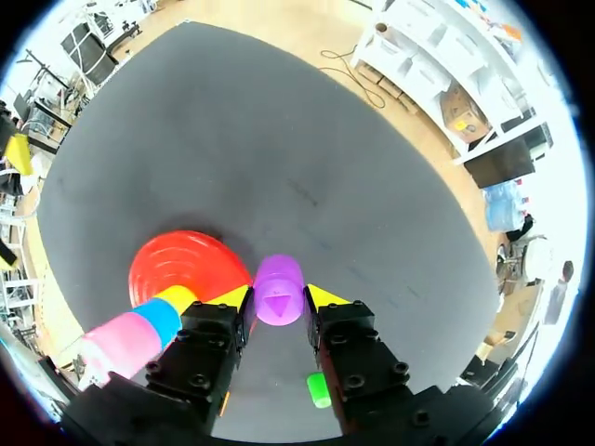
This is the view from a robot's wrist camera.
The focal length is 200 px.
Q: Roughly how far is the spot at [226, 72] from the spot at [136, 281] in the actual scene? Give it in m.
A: That's roughly 0.335 m.
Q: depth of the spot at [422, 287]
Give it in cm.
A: The camera is 23.5 cm from the spot at [422, 287].
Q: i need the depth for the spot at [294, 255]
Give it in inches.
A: The spot at [294, 255] sits about 9.0 in away.
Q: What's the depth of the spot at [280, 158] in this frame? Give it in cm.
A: 23.7 cm.
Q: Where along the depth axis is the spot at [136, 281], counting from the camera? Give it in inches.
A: Around 7.4 in.
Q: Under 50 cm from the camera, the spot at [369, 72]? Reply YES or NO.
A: NO
